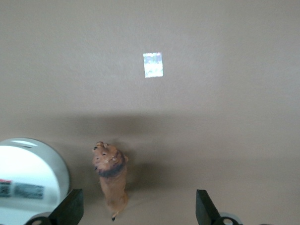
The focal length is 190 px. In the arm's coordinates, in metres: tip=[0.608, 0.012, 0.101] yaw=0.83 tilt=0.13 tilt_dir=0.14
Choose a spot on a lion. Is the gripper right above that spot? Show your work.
Lion: at (111, 181)
Going straight down, the gripper lands at: (137, 153)
Error right in the picture ≈ -0.030 m
Error up in the picture ≈ -0.010 m
Picture right, in the arm's axes = (cos(yaw), sin(yaw)) = (cos(0.83), sin(0.83)) = (0.675, 0.738)
Picture up, in the arm's axes = (-sin(yaw), cos(yaw)) = (-0.738, 0.675)
Move = error right × picture right + error up × picture up = -0.030 × (0.675, 0.738) + (-0.010) × (-0.738, 0.675) = (-0.013, -0.029) m
Target = tip + move = (0.608, 0.012) + (-0.013, -0.029) = (0.595, -0.017) m
Length of the move = √((-0.013)² + (-0.029)²) = 0.032 m
Lined up (within 0.02 m)? 0.032 ≥ 0.02, so no
